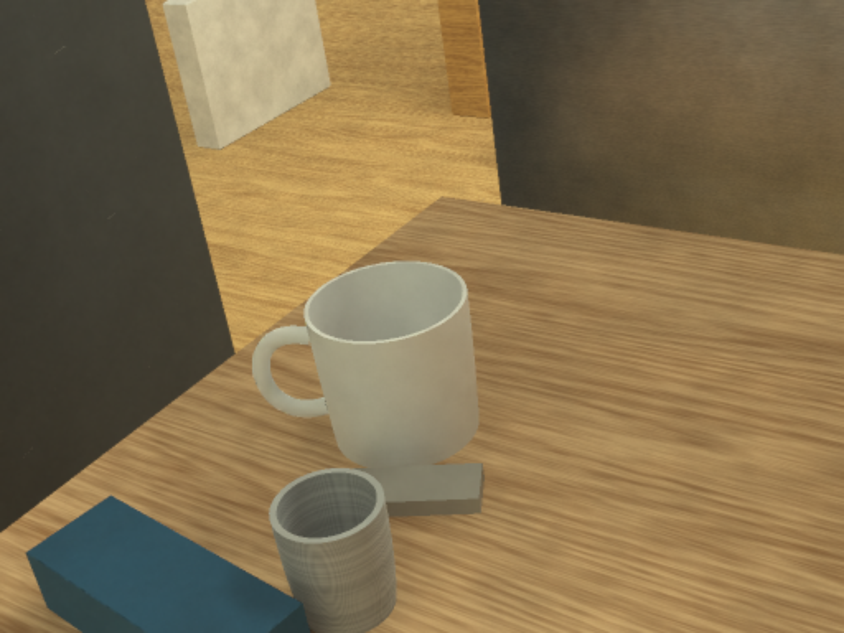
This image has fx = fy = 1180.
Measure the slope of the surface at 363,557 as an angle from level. around 89 degrees
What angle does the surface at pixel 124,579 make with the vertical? around 90 degrees
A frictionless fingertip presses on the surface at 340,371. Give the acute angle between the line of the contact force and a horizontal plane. around 2 degrees
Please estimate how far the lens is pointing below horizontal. around 30 degrees
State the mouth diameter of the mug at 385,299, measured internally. around 0.08 m
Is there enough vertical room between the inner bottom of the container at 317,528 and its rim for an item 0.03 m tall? yes
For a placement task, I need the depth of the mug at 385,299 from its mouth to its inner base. around 0.08 m
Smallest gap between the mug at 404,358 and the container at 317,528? around 0.07 m
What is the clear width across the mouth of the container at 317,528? around 0.05 m
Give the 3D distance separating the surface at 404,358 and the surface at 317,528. around 0.10 m
